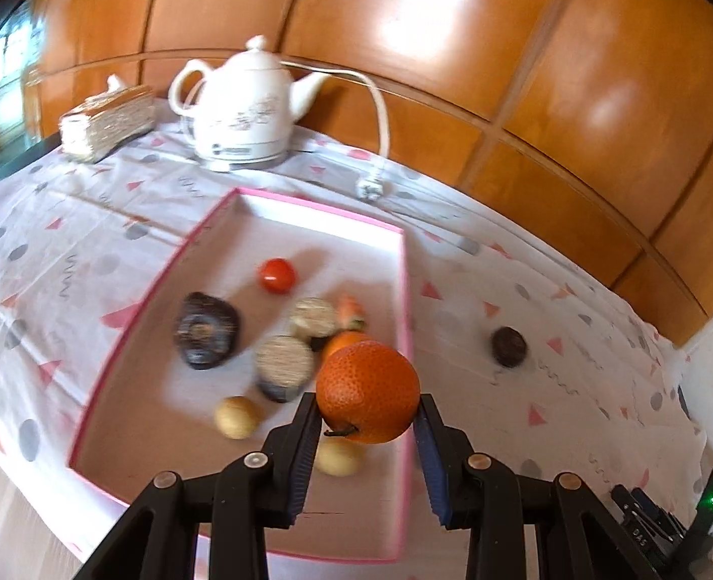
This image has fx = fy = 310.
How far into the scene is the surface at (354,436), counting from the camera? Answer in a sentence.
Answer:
From the lens, the surface at (354,436) is about 10.0 cm away.
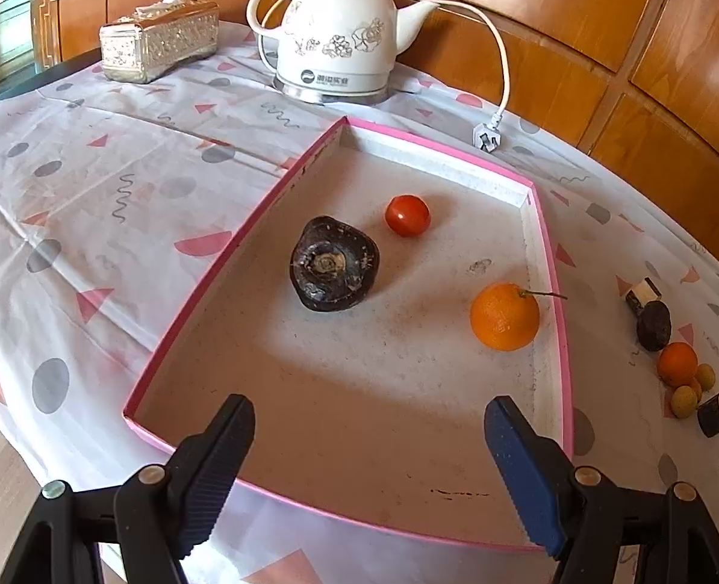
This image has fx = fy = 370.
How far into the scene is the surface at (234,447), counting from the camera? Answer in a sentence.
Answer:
From the lens, the surface at (234,447) is about 9.2 cm away.
